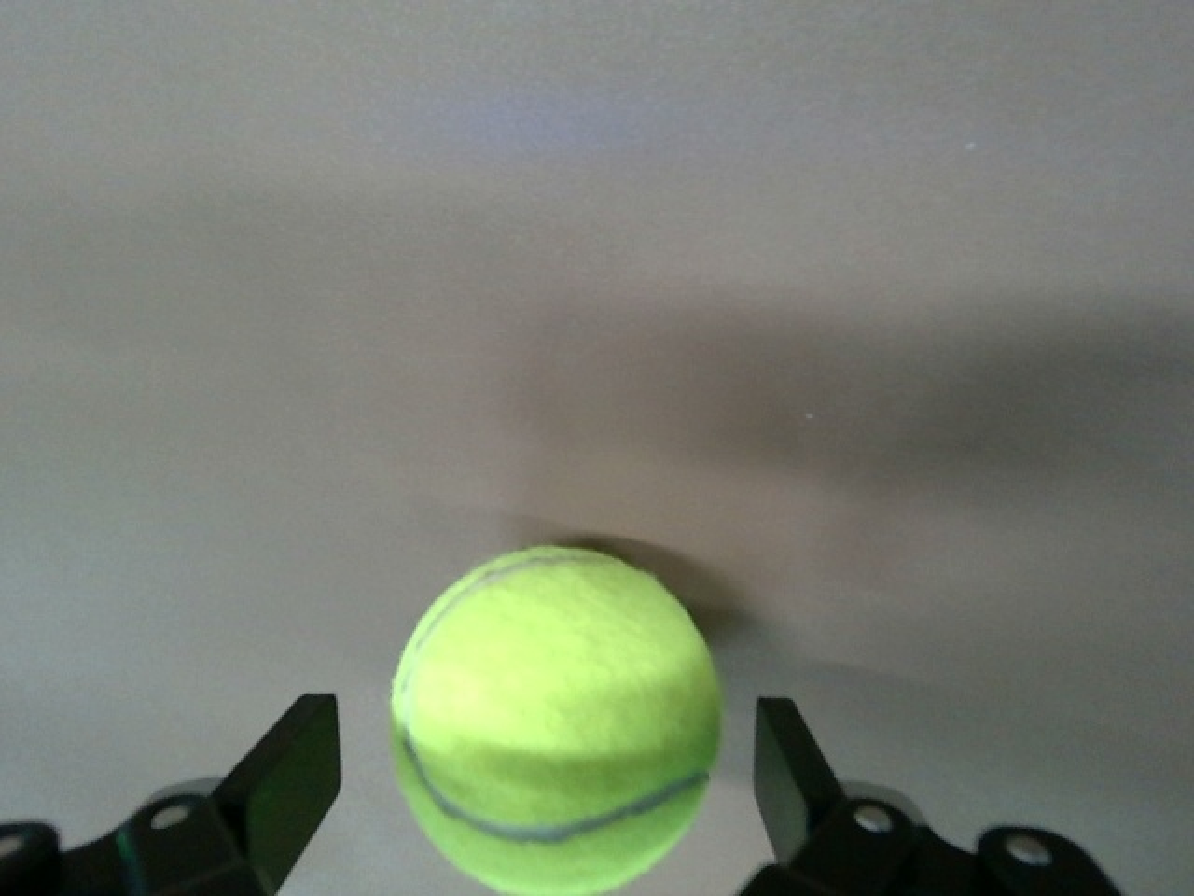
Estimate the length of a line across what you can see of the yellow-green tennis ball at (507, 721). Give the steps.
Actual span: about 6.3 cm
Edge pixels: (392, 721), (719, 721)
Apparent span = 719 - 392 = 327 px
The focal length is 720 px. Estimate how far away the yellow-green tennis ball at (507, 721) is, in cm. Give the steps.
Depth = focal length * actual span / apparent span = 720 * 6.3 / 327 = 13.9 cm
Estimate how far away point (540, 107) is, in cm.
12.9
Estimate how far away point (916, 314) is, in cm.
12.6
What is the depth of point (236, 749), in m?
0.232
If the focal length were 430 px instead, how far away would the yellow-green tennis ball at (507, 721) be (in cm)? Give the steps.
Depth = focal length * actual span / apparent span = 430 * 6.3 / 327 = 8.3 cm
